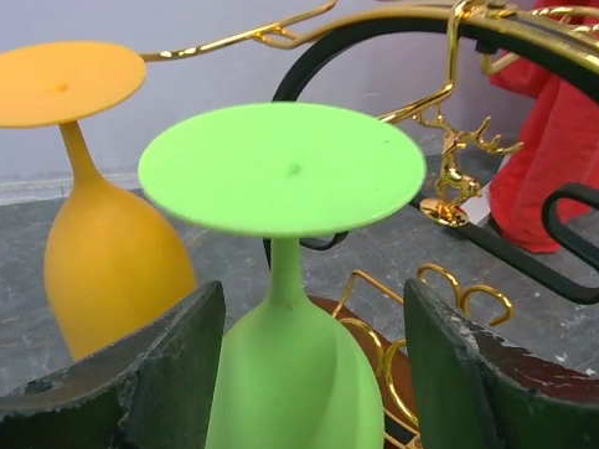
How far is the spot at pixel (324, 252) away from the spot at pixel (197, 274)? I need it in cm. Just the number.
12.7
How far is the spot at pixel (267, 164) away from the spot at pixel (212, 3)? I need it in cm. Just the number.
40.9
How far is the spot at pixel (21, 319) away from the spot at pixel (130, 142)? I need it in cm. Just the number.
21.9
what depth is the spot at pixel (256, 62) at
I need it in cm. Just the number.
52.0
Please report the distance between the lens and the spot at pixel (21, 319). I need it in cm. Just the number.
41.4
